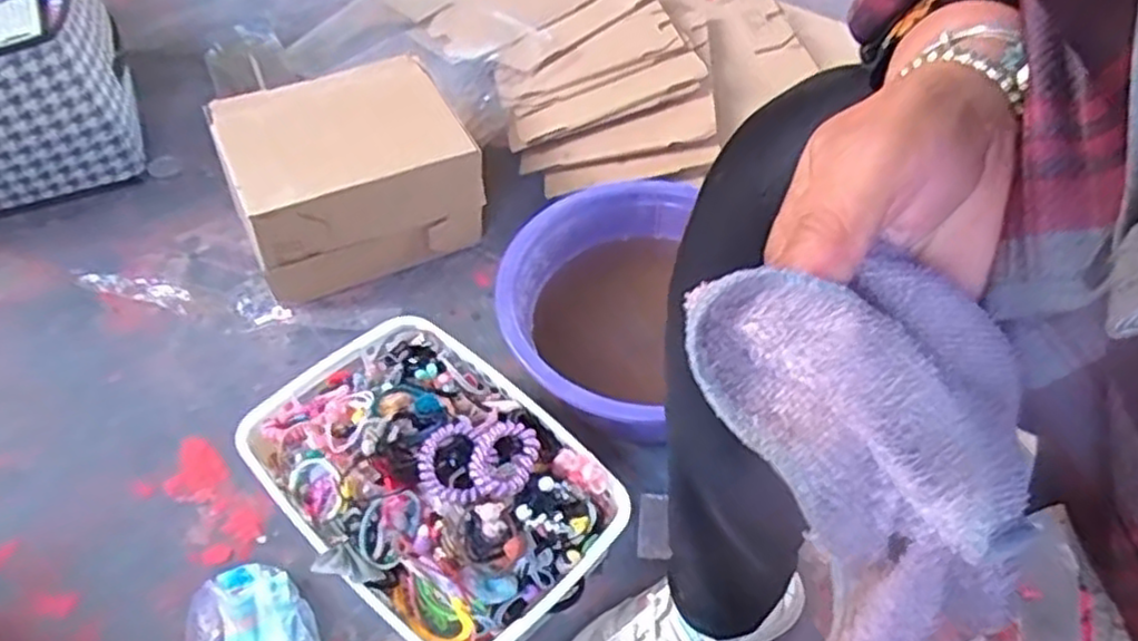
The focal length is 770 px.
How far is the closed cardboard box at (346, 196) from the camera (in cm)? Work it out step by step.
Edge pixels: (237, 212), (471, 134)
Actual size ≈ 27.4 cm
Size in the image = √((471 - 237)² + (212 - 134)²) = 247 px
Distance from the camera = focal length × actual size / size in the image = 770 × 27.4 / 247 = 85.4 cm
